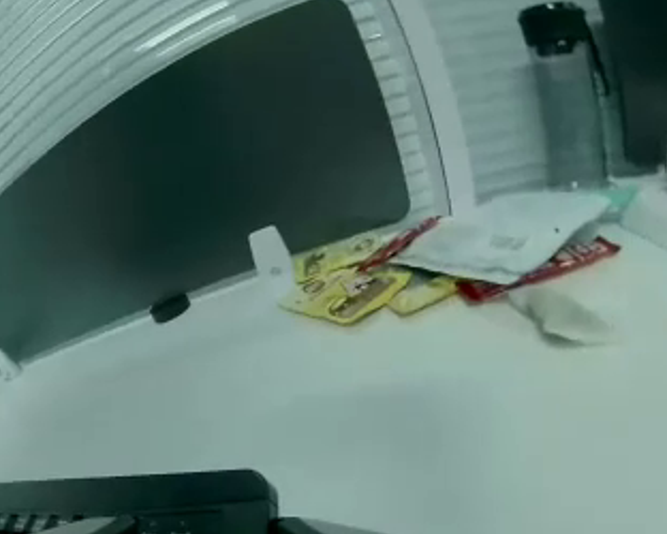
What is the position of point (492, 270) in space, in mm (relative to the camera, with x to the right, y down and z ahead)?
(112, -1, 239)

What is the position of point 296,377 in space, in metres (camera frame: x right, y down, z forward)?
(-0.022, 0.072, 0.208)

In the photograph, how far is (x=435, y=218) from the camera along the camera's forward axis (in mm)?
385

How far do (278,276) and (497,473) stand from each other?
0.949 feet

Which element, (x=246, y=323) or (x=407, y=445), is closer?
(x=407, y=445)

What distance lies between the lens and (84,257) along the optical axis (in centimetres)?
33.5

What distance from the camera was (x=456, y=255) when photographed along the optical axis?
282mm

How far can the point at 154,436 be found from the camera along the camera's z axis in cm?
17.8

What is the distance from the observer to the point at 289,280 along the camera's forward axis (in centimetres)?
35.2

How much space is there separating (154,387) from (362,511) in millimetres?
204

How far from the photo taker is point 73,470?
15.3cm

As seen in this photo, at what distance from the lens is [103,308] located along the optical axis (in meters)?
0.37

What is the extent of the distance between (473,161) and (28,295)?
24.09 inches

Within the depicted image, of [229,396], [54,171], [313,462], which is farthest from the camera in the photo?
[54,171]

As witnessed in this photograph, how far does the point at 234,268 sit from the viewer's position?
37.6cm

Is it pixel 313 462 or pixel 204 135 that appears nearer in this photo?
pixel 313 462

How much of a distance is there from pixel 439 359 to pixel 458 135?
27.5cm
